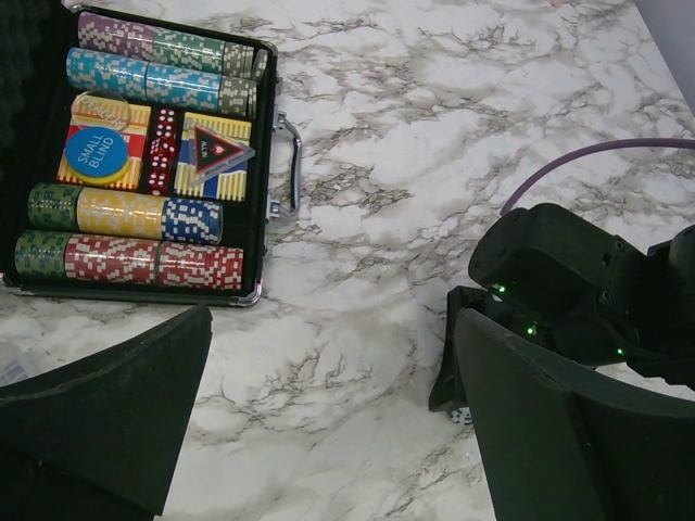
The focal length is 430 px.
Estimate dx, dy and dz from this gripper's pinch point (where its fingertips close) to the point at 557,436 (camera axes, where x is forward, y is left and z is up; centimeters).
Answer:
(-7.4, -4.3, -1.2)

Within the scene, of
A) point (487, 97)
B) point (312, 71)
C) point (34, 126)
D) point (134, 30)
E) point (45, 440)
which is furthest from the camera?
point (487, 97)

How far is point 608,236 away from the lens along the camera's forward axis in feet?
0.84

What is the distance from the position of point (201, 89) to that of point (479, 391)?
0.41 meters

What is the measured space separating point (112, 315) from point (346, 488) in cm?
26.5

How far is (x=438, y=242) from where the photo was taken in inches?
19.40

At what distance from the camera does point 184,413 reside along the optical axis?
12.5 cm

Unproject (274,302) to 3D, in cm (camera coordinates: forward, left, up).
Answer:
(42.2, 7.5, -3.6)

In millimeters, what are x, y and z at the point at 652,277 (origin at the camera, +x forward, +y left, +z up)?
(258, -185, -7)

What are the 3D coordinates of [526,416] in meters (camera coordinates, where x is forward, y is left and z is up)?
(0.089, -0.037, -0.032)

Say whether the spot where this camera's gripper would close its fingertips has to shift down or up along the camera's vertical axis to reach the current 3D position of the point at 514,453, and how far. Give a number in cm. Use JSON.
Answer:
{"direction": "down", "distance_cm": 2.4}

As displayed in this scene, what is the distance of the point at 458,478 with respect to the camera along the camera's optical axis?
41.7 centimetres

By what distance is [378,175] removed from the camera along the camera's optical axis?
0.50 metres

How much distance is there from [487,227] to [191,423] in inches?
15.21

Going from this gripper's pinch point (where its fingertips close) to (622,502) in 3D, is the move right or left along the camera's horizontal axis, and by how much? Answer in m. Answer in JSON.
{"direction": "right", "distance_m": 0.047}

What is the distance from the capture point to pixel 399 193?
1.635ft

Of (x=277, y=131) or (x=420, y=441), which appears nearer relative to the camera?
(x=420, y=441)

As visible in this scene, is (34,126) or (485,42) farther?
(485,42)

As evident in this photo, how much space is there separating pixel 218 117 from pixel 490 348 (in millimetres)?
403

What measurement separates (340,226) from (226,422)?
0.743 feet

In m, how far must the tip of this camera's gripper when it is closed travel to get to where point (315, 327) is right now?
0.28

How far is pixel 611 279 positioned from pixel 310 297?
0.27m

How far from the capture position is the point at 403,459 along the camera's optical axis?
0.41 meters

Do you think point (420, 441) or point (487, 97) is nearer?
point (420, 441)

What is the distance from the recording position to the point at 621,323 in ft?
0.80

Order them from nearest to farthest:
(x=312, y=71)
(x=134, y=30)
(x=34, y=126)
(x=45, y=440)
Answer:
(x=45, y=440) → (x=34, y=126) → (x=134, y=30) → (x=312, y=71)

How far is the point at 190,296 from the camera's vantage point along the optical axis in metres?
0.37
